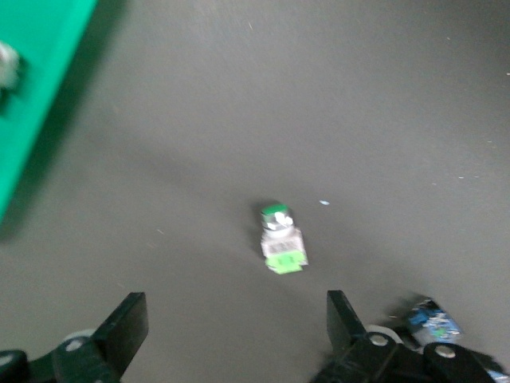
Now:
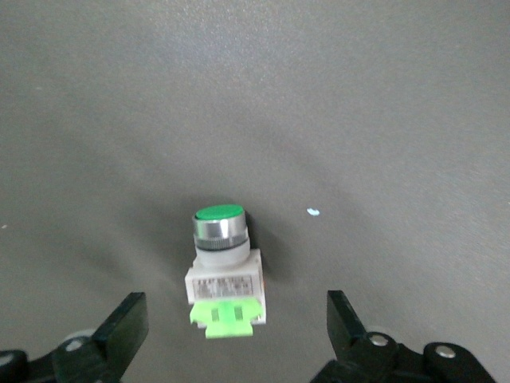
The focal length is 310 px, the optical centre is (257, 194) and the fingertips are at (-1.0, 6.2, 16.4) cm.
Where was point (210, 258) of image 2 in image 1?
[273, 234]
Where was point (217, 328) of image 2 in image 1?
[282, 268]
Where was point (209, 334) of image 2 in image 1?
[278, 272]
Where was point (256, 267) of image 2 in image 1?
[298, 236]
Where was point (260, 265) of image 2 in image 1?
[301, 235]
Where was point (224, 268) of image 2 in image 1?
[281, 238]
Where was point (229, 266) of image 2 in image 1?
[284, 236]
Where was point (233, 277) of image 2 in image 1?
[287, 241]
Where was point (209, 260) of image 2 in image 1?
[273, 234]
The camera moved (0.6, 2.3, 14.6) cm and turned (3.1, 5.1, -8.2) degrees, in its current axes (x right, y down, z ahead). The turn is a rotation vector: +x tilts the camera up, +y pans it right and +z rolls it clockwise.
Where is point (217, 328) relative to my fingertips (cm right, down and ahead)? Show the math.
Same point in image 1: (282, 268)
Lens distortion: small
Without the rotation = (282, 268) rotated by (-3.1, -5.1, 8.2) degrees = (242, 287)
Parallax in y = 287 - 328 = -41 px
Pixels from centre = 287 - 194 = 93 px
Depth = (focal length * move down - pixels from centre * move ahead) / parallax = (310 * 2.3 - 93 * 14.6) / (-41) = (713 - 1357.8) / (-41) = -644.8 / (-41) = 15.7 cm
Right of the camera = (x - centre x) * depth / focal length = (217 - 257) * 15.7 / 310 = -2.0 cm
Down from the camera = (y - centre y) * depth / focal length = (328 - 194) * 15.7 / 310 = 6.8 cm
Offset = (right, down, depth) - fingertips = (-2.0, 6.8, 15.7) - (-1.0, 6.2, 16.4) = (-1.0, 0.6, -0.7) cm
Between the fingers? yes
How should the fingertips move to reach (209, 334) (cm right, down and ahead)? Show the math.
Same point in image 1: (278, 272)
Lens distortion: small
Without the rotation = (278, 272) rotated by (-3.1, -5.1, 8.2) degrees = (238, 290)
Parallax in y = 290 - 334 = -44 px
Pixels from centre = 290 - 194 = 96 px
Depth = (focal length * move down - pixels from centre * move ahead) / parallax = (310 * 2.3 - 96 * 14.6) / (-44) = (713 - 1401.6) / (-44) = -688.6 / (-44) = 15.7 cm
Right of the camera = (x - centre x) * depth / focal length = (209 - 257) * 15.7 / 310 = -2.4 cm
Down from the camera = (y - centre y) * depth / focal length = (334 - 194) * 15.7 / 310 = 7.1 cm
Offset = (right, down, depth) - fingertips = (-2.4, 7.1, 15.7) - (-1.0, 6.2, 16.4) = (-1.4, 0.9, -0.7) cm
Between the fingers? yes
